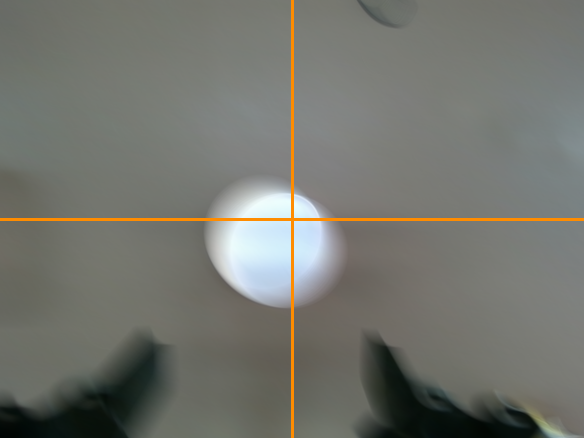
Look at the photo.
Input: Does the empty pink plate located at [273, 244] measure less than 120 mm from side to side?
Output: Nope.
